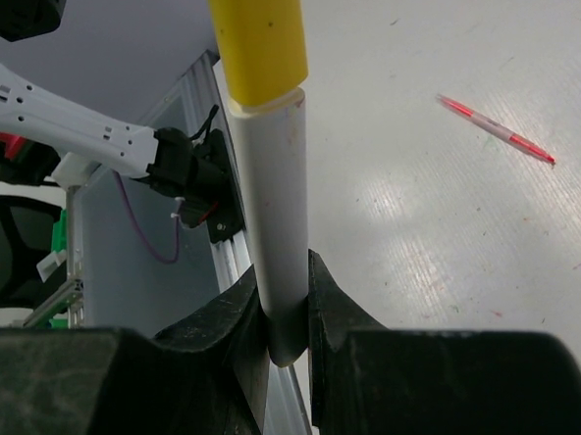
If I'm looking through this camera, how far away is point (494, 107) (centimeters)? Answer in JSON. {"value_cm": 39}
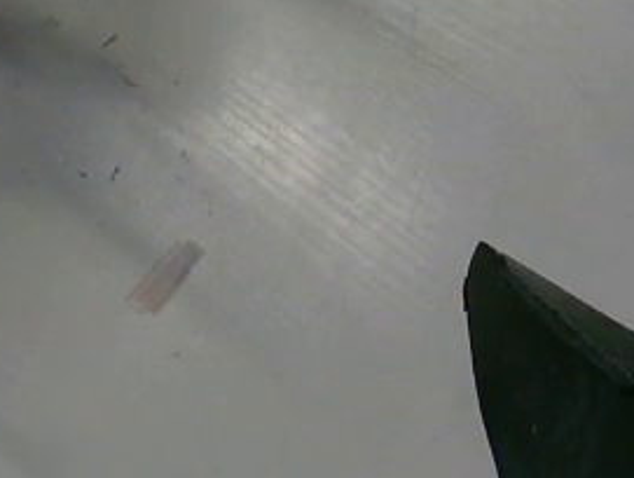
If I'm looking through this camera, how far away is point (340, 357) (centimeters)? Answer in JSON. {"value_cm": 33}
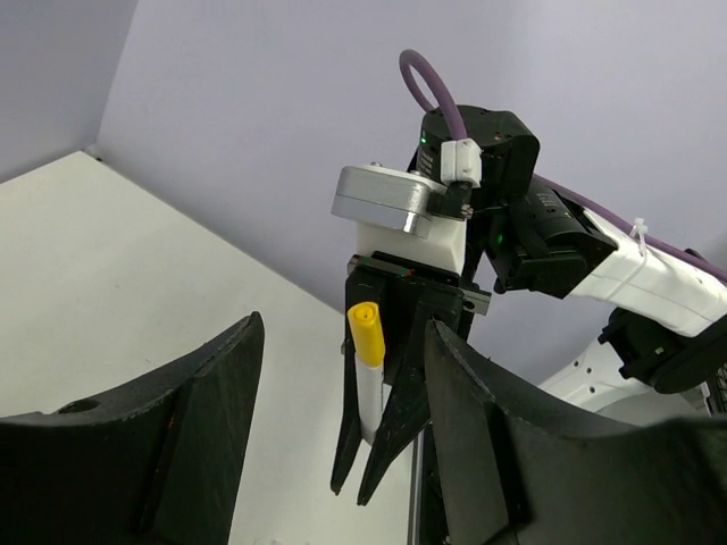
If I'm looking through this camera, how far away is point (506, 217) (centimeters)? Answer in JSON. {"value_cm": 31}
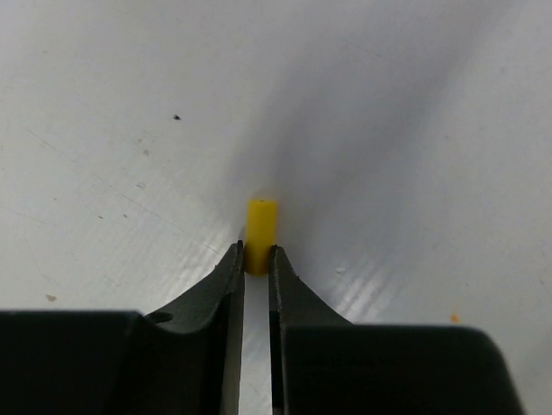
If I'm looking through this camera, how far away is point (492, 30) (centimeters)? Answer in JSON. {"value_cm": 14}
